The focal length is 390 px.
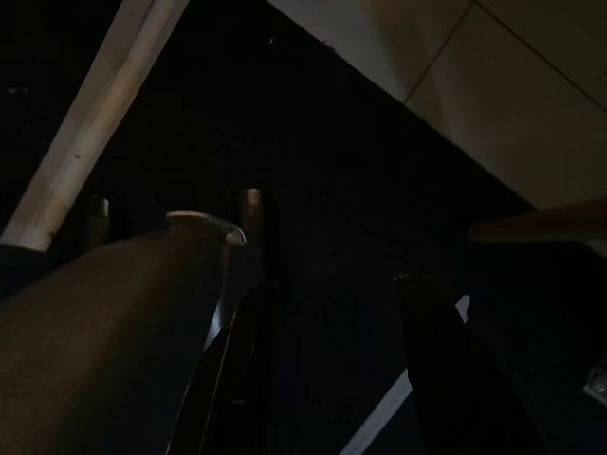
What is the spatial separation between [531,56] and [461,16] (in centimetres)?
12.3

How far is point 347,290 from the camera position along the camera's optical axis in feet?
2.050

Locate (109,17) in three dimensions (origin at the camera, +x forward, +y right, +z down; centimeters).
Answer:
(55.4, -28.3, -30.1)

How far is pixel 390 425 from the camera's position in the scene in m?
0.652

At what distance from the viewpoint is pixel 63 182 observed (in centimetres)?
59.5

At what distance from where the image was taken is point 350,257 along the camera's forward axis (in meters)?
0.617

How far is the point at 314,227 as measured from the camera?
611 millimetres

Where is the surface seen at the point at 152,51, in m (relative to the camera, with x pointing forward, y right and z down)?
(0.566, -0.225, -0.257)

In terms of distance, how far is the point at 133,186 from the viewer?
23.61 inches

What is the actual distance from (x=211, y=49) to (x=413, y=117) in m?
0.321

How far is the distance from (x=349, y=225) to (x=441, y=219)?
0.479ft

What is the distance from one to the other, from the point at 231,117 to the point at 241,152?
0.055 m

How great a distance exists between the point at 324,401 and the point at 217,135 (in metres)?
0.476

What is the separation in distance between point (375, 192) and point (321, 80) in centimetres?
19.2

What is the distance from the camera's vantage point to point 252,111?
0.586 metres

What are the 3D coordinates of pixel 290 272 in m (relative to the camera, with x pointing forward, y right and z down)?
(0.623, -0.020, 0.080)

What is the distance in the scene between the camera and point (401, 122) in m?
0.588

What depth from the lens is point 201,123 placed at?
0.588 m
